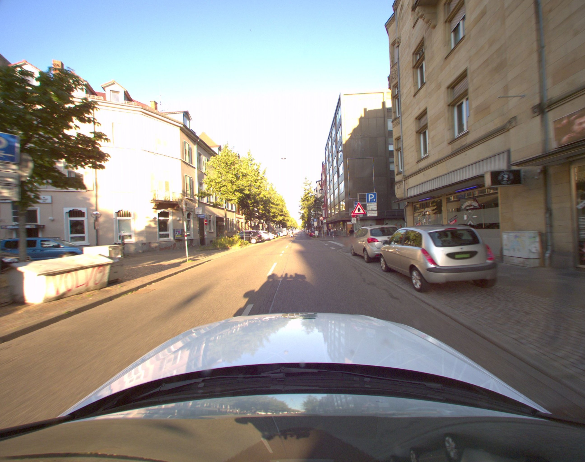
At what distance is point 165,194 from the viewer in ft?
71.6

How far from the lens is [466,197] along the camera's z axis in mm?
12474

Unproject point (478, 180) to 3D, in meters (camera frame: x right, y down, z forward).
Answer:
(6.60, -1.76, 7.96)

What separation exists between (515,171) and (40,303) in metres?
12.9

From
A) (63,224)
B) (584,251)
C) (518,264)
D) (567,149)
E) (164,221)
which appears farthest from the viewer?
(164,221)

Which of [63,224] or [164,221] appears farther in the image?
[164,221]

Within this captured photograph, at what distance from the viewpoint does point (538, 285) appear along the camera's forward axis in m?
4.76

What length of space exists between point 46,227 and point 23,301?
19367 mm

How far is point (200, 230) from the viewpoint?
28.1 metres

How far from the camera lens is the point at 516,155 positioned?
23.0 feet

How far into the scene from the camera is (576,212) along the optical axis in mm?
5555

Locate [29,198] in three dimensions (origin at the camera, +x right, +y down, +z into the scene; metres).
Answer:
(-21.14, -2.41, 17.34)

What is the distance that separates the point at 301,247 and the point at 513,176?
47.9ft

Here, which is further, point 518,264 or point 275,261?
point 275,261

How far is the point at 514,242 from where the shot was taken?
6822mm

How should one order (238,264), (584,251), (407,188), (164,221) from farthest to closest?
(164,221), (407,188), (238,264), (584,251)

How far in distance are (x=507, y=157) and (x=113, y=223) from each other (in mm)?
26382

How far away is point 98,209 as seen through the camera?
1903 cm

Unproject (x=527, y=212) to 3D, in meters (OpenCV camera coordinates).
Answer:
(7.10, -0.53, 6.73)

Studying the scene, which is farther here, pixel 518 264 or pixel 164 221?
pixel 164 221

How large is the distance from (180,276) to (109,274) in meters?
2.09

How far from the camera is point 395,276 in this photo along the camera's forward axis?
6730mm

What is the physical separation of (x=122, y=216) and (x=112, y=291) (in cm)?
1816
